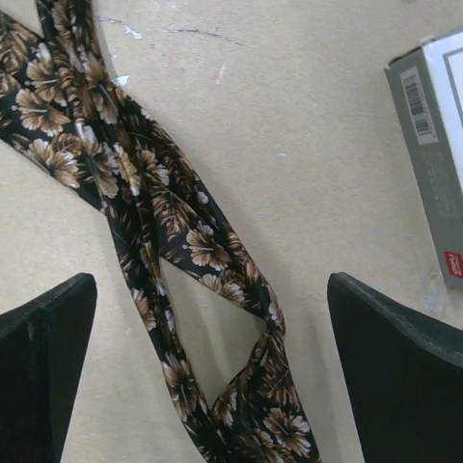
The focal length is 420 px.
Question: Would the long brown flower-print fabric necktie get closer to the centre if the camera's view shifted left?
Answer: Yes

Question: Relative to the long brown flower-print fabric necktie, is a rightward gripper move in the camera view a move toward or away from it?
Answer: Away from

